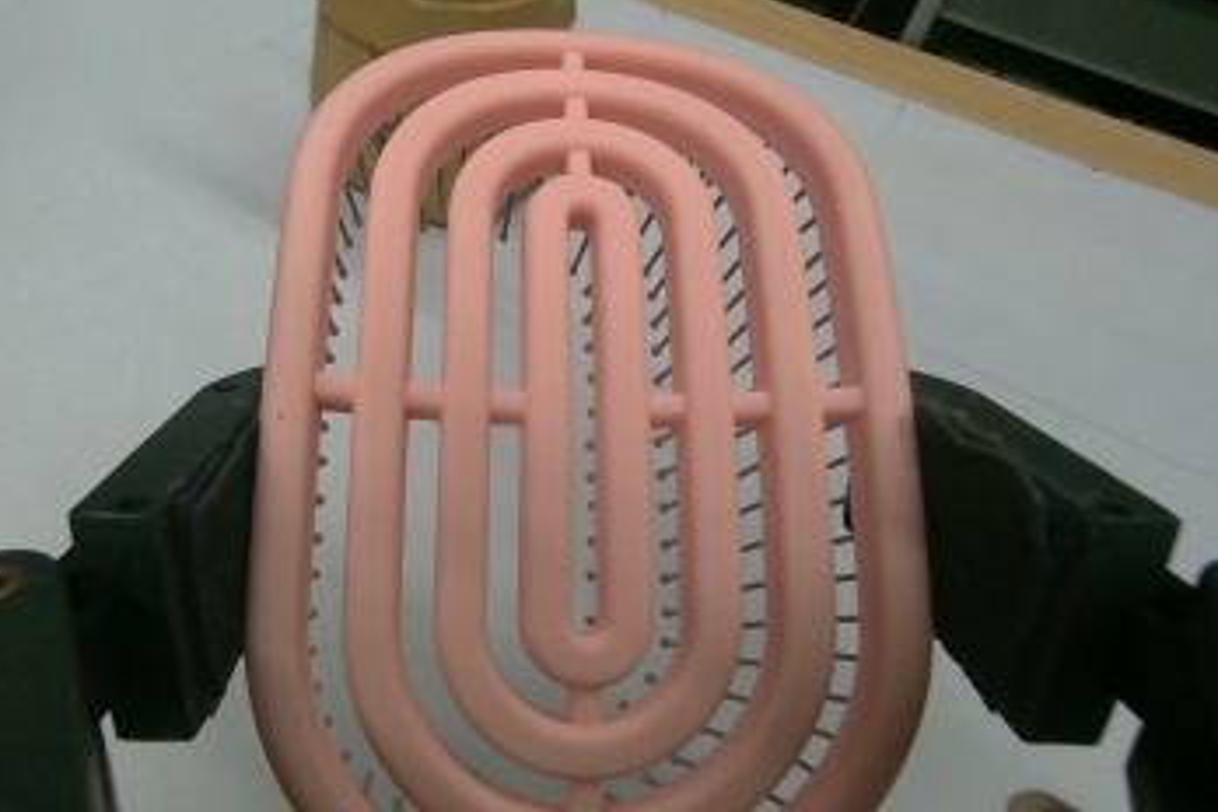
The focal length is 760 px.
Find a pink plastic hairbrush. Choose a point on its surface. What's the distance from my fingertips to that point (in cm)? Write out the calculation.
Where the fingertips would meet: pixel (575, 450), depth ~ 11.2 cm
Pink plastic hairbrush: pixel (558, 540), depth ~ 7.8 cm
Ahead = object depth - fingertip depth = 7.8 - 11.2 = -3.4 cm
Right of the fingertips ~ -0.5 cm
Down from the fingertips ~ 0.7 cm
Straight-line distance = sqrt(ahead**2 + right**2 + down**2) = sqrt((-3.4)**2 + (-0.5)**2 + 0.7**2) = 3.5 cm
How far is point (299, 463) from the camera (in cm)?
8.0
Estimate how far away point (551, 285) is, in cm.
8.7
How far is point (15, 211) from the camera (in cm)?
24.4
